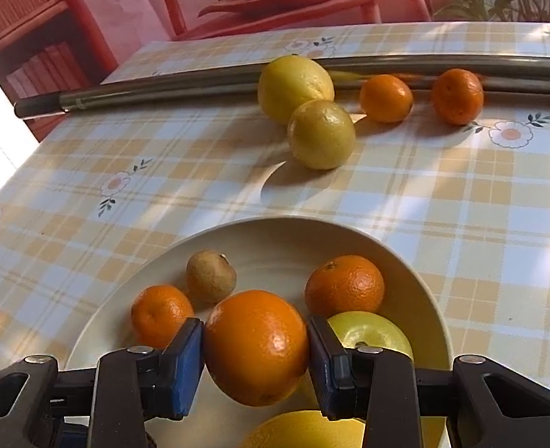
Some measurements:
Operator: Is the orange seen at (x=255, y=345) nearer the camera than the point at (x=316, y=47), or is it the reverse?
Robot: the orange seen at (x=255, y=345)
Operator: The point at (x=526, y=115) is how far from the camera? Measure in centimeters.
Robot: approx. 29.5 cm
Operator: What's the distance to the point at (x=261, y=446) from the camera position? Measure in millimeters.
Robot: approx. 152 mm
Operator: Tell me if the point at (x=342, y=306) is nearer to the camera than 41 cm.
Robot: yes
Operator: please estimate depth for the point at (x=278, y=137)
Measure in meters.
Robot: approx. 0.366 m
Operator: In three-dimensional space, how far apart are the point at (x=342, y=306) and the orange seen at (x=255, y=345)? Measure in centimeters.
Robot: approx. 8.5 cm
